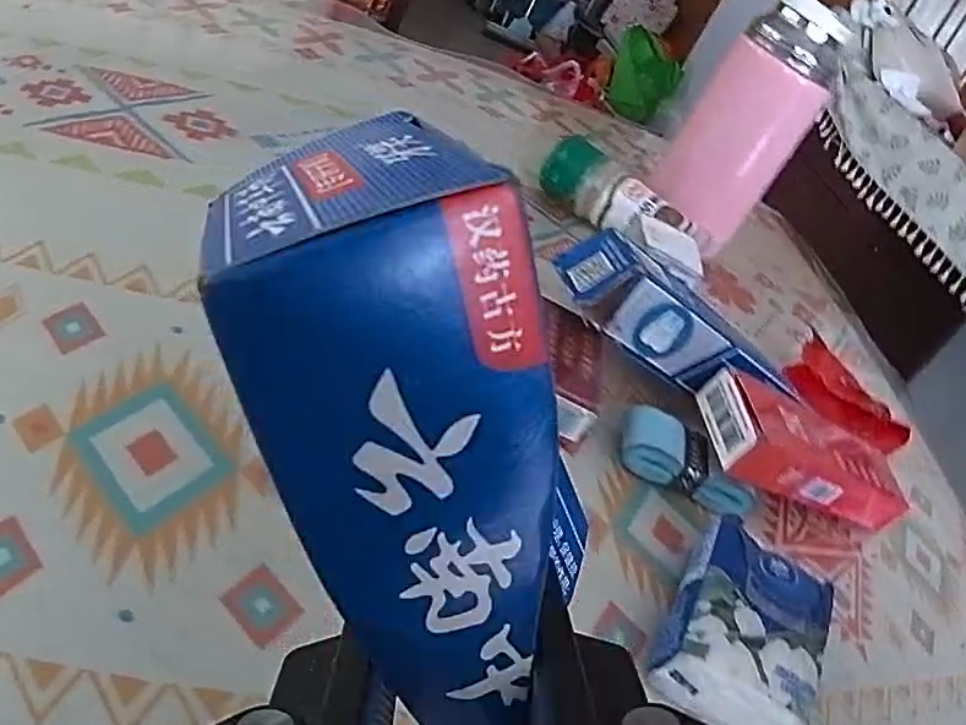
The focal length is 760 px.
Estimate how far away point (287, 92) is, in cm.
41.5
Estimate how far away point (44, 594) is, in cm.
16.6
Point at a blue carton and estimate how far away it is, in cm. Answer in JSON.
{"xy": [370, 271], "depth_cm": 7.0}
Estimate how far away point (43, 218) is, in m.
0.258
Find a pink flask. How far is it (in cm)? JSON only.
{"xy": [764, 99], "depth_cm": 39.6}
